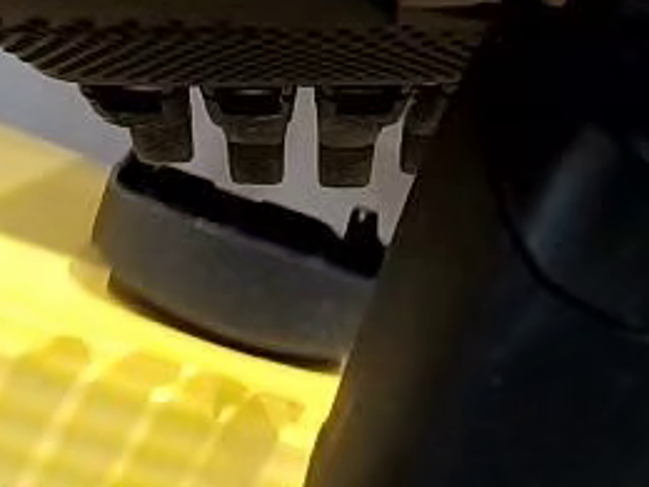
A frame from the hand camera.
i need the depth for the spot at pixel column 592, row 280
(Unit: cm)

6 centimeters

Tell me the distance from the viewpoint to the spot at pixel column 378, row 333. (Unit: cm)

7 centimeters

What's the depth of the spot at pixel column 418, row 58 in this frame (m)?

0.08 meters

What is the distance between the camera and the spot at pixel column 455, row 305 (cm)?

7 centimeters

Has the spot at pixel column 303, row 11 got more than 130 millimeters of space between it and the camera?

No

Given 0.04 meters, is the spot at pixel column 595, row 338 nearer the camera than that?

No

